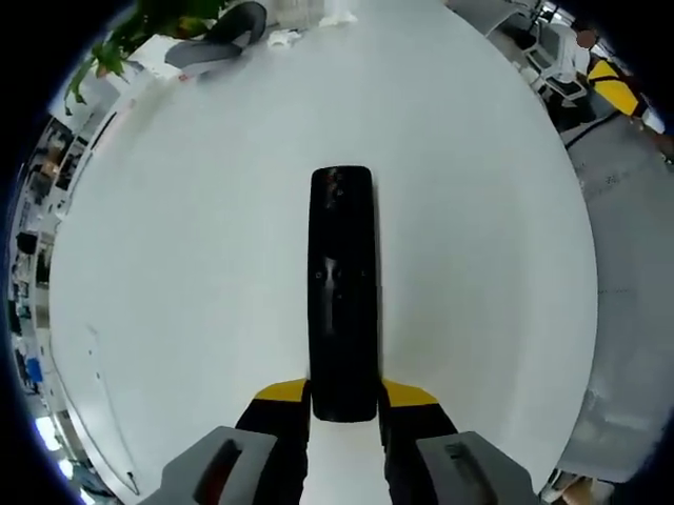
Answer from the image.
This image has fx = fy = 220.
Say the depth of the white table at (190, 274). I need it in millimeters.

131

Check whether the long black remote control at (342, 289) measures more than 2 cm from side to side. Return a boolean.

True

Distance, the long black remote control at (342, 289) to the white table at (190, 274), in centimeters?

11.5

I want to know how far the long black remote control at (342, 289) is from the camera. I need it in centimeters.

10.6

